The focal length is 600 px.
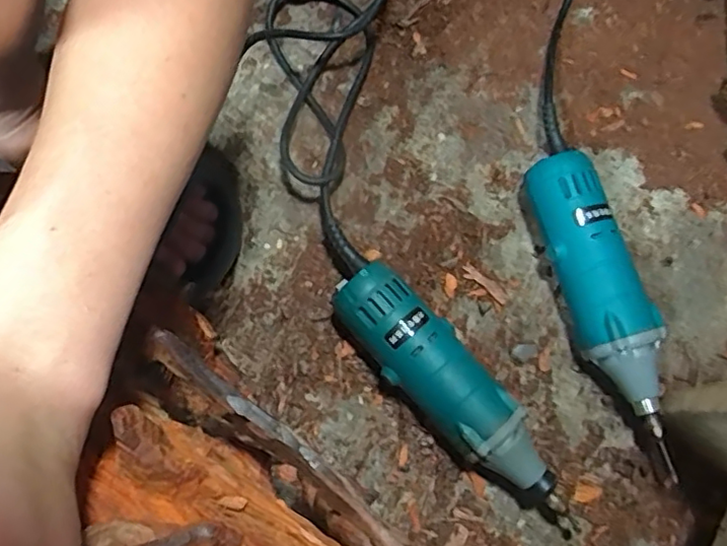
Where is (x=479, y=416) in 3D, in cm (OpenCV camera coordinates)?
(7.7, 9.5, 39.6)

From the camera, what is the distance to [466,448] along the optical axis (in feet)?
1.307

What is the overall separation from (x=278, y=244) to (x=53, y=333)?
0.296 meters

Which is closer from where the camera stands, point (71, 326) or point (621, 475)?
point (71, 326)

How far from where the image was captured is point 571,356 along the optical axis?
458 millimetres

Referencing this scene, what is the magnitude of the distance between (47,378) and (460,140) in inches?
15.23

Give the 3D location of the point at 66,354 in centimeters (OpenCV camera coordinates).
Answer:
(-9.2, 2.5, 18.6)

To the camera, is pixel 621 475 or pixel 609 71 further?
pixel 609 71

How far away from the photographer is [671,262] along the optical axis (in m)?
0.470

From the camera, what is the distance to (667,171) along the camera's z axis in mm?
484

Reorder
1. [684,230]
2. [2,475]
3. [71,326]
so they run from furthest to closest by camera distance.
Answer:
1. [684,230]
2. [71,326]
3. [2,475]

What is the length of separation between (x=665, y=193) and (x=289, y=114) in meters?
0.313

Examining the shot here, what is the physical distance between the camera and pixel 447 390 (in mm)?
402

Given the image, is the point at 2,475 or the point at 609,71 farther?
the point at 609,71

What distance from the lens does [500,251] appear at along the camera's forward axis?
1.547 ft

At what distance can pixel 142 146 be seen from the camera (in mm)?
217

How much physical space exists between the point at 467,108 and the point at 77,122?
0.351 m

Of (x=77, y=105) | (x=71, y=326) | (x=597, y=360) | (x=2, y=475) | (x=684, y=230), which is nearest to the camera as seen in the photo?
(x=2, y=475)

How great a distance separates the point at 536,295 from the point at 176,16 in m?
0.330

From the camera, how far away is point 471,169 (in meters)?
0.488

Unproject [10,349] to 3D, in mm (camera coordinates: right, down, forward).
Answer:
(-104, 23, 178)

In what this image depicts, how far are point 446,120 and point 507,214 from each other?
0.095m

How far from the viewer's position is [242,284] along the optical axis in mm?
472
